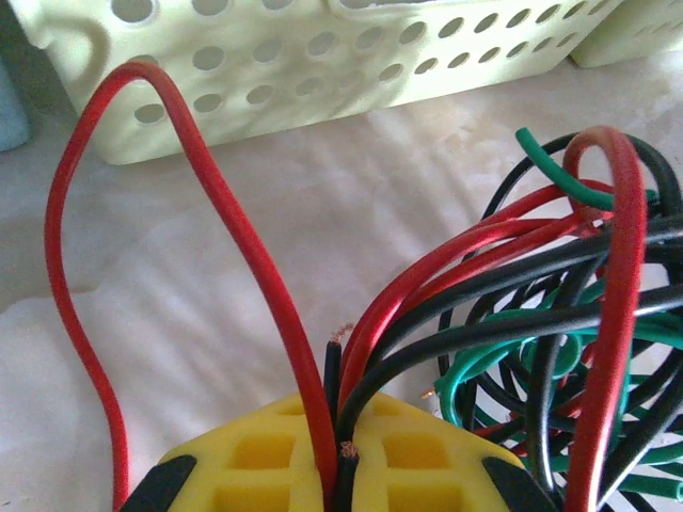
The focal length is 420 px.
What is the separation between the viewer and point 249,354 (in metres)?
0.11

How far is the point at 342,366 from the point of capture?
0.08m

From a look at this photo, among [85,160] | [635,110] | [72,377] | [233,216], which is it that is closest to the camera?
[233,216]

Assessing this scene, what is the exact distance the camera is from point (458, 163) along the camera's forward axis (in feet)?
0.52

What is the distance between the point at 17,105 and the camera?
108mm

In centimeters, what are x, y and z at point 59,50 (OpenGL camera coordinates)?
(-5.2, 3.9, -7.8)

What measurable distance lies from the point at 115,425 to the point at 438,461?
0.08 m

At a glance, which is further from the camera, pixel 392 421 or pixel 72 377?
pixel 72 377

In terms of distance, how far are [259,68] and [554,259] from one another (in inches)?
3.23

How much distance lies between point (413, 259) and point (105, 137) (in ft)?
0.31

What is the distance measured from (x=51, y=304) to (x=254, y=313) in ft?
0.17

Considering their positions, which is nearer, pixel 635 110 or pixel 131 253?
pixel 131 253

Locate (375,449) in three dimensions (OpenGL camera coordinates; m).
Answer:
(0.006, -0.030, -0.067)

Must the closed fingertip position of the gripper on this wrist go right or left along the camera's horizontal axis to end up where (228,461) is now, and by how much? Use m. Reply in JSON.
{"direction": "left", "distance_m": 0.017}

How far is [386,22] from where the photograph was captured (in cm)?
10.9

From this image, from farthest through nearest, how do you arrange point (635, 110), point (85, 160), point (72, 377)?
point (635, 110) > point (85, 160) > point (72, 377)

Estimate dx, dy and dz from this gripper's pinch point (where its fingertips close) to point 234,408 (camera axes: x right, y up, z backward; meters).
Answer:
(-0.027, -0.004, -0.014)

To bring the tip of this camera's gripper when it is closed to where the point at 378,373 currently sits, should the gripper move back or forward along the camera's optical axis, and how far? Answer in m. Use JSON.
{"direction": "back", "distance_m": 0.025}

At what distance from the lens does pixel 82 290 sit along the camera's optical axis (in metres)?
0.11

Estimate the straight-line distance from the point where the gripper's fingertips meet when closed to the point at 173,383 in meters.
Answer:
0.04

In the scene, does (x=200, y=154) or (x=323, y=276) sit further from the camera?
(x=323, y=276)

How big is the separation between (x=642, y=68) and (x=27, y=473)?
30.2 centimetres

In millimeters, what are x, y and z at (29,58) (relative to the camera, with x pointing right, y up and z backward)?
(-95, 63, -129)

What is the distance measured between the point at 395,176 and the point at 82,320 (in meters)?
0.11

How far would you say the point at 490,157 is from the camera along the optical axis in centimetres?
16.5

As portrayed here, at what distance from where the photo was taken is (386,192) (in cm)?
14.6

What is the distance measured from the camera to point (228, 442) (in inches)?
2.72
